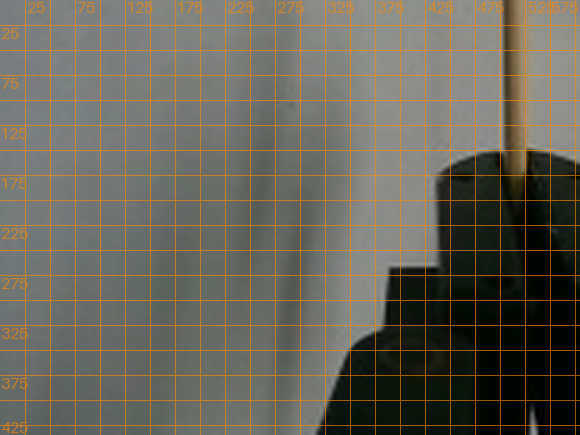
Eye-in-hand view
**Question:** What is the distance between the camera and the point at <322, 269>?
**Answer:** 0.126 meters from the camera.

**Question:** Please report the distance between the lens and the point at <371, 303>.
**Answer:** Roughly 0.132 meters.

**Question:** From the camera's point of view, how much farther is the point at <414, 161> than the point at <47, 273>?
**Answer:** It's 0.026 meters farther away.

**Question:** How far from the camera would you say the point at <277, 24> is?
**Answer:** The camera is 0.117 meters from the point at <277, 24>.

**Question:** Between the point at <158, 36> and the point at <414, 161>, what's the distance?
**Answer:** About 0.046 meters, straight-line.

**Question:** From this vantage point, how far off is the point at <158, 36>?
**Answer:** Looks like 0.109 meters.

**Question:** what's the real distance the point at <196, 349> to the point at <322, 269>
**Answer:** Just about 0.022 meters.

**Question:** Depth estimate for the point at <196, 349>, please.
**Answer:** Around 0.118 meters.

